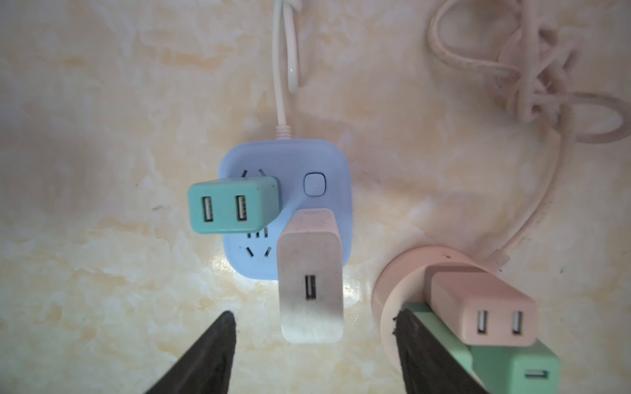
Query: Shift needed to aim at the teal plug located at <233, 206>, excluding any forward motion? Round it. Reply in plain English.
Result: Approximately 4 cm to the left and 3 cm up.
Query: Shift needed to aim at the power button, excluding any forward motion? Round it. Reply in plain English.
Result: Approximately 0 cm to the left and 3 cm up.
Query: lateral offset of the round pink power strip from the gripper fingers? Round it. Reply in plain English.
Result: Something like 6 cm to the right.
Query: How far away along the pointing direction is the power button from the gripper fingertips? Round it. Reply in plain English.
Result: 8 cm in the pointing direction.
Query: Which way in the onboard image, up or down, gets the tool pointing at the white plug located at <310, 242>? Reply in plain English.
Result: Up, as the camera sees it.
